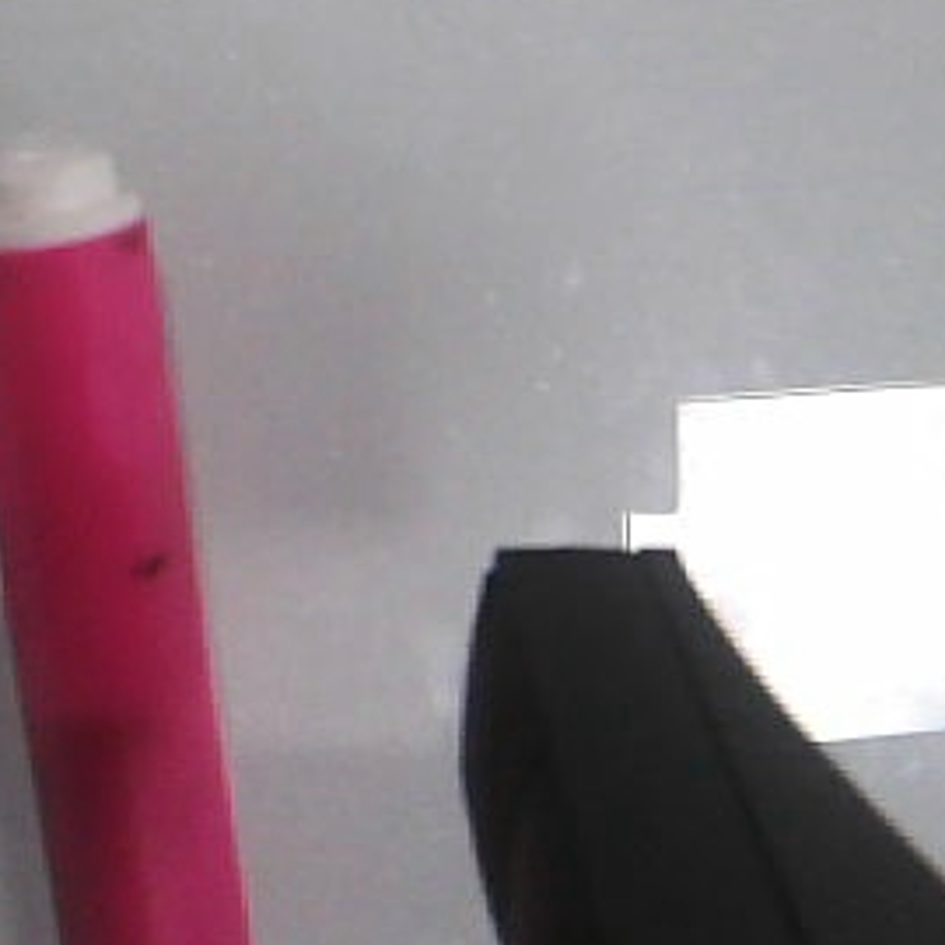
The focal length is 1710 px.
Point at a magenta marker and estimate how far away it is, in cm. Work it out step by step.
Pixel: (50, 260)
Edge pixels: (18, 668), (204, 637)
Span in the image = sqrt((204 - 18)^2 + (668 - 637)^2) = 189 px
True span: about 1.4 cm
Distance from the camera = focal length * true span / span in the image = 1710 * 1.4 / 189 = 12.7 cm
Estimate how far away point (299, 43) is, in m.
0.137
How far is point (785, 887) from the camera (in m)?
0.080
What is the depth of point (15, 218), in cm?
12.2
